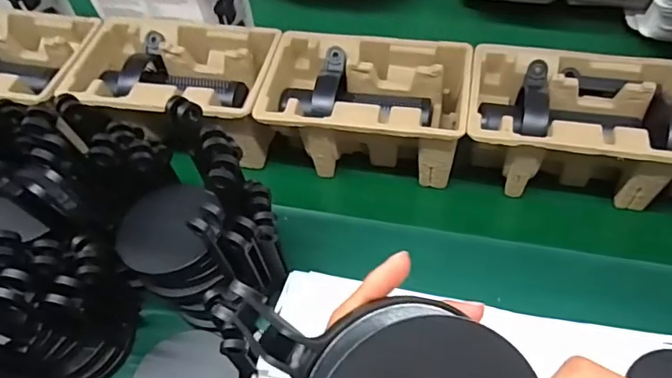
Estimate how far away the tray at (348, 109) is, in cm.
60.3
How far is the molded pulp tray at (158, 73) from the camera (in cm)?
62.3
